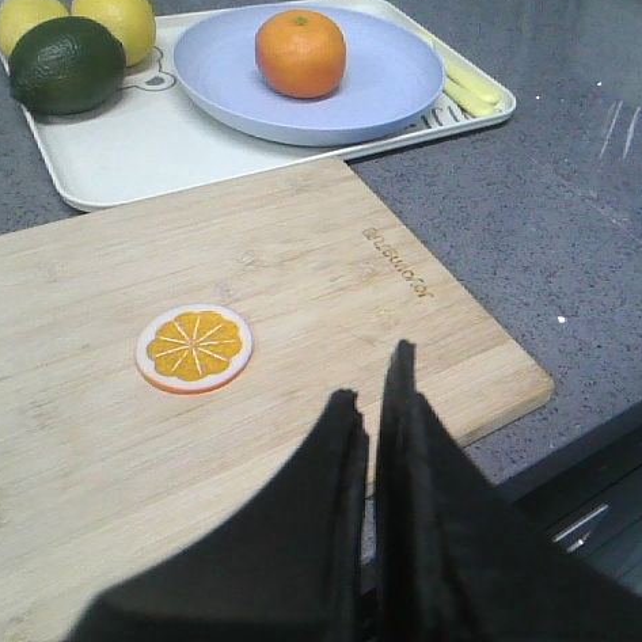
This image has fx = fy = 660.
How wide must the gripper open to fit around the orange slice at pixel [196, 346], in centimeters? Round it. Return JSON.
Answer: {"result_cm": 6}
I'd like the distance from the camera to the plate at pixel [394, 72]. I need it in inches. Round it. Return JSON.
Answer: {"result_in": 24}
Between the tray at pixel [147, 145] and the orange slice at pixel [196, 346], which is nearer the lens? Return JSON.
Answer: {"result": "orange slice"}
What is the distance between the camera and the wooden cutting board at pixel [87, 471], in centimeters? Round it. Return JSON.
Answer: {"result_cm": 29}
